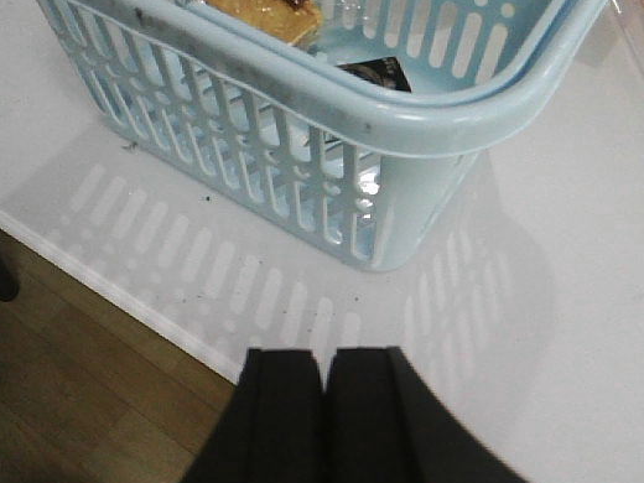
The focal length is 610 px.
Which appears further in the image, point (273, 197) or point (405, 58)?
point (405, 58)

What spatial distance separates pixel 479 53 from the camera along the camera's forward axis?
16.73 inches

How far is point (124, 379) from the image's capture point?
1137 millimetres

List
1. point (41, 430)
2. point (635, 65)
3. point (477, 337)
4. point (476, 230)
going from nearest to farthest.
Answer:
point (477, 337) < point (476, 230) < point (635, 65) < point (41, 430)

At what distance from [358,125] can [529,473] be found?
0.736 ft

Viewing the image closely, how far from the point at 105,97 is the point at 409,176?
228 millimetres

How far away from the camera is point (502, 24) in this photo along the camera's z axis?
400mm

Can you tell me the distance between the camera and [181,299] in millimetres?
383

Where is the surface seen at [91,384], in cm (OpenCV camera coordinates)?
(-42.6, 26.3, 113.0)

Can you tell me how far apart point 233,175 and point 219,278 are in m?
0.067

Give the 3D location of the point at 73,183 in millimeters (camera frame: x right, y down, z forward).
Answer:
(-174, -40, 426)

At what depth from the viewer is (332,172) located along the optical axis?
0.313m

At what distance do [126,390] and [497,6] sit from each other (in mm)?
969

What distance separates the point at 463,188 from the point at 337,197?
0.472 feet

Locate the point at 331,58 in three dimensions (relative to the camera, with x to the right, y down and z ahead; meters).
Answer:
(0.007, -0.147, 0.488)

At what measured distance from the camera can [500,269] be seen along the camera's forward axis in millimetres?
400

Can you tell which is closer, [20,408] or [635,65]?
[635,65]

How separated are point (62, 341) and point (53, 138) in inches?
32.54

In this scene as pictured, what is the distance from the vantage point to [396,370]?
103 mm

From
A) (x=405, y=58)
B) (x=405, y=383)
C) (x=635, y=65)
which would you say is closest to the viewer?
(x=405, y=383)

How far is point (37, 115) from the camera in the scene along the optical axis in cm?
45.7

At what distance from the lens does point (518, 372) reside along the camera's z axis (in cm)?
36.5

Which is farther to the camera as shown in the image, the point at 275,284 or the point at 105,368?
the point at 105,368
